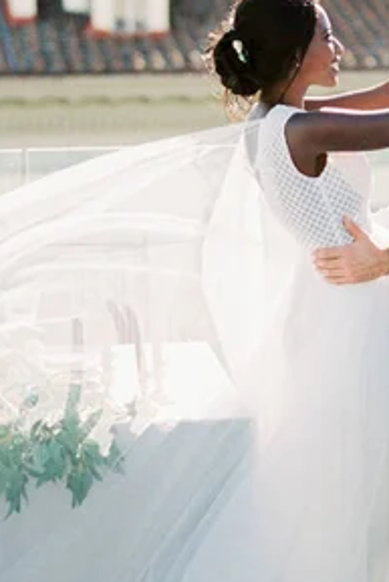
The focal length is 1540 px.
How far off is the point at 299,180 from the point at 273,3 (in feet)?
1.00

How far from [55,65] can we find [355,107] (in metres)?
16.9

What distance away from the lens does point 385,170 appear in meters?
3.98

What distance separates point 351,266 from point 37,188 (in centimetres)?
64

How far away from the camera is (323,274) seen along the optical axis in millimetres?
2692

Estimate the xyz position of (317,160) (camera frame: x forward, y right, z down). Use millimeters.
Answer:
(2640, 212, -226)

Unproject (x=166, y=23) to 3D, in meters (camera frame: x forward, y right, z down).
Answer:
(20.91, -0.39, -3.66)

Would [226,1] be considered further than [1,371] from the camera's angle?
Yes

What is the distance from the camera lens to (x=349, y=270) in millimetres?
2649

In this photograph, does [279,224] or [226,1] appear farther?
[226,1]

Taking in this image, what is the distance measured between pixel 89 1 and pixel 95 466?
19.1 meters

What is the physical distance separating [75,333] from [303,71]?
0.64 meters

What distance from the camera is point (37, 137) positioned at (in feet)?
63.0

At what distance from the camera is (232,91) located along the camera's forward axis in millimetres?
2709

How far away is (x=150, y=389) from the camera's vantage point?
284cm

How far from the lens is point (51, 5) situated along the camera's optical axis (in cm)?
2160

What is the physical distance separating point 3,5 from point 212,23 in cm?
298

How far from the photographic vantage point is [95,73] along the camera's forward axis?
758 inches

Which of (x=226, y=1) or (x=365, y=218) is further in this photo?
(x=226, y=1)

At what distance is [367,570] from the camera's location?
277 cm

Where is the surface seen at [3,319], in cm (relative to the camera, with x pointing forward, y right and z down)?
(282, -35, 5)
